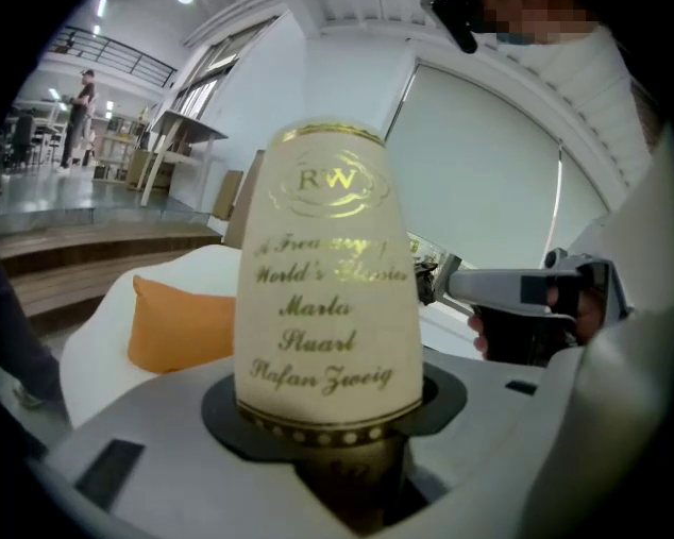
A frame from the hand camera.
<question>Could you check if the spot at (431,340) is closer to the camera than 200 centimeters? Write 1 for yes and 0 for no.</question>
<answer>1</answer>
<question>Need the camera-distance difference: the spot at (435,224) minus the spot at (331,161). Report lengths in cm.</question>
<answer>107.5 centimeters</answer>
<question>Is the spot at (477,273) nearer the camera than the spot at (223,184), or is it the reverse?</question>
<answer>the spot at (477,273)</answer>
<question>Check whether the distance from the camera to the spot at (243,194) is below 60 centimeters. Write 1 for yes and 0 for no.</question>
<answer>0</answer>
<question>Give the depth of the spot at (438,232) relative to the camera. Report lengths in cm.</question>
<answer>113.4 centimeters</answer>
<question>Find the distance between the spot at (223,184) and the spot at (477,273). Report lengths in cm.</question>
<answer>189.4 centimeters</answer>
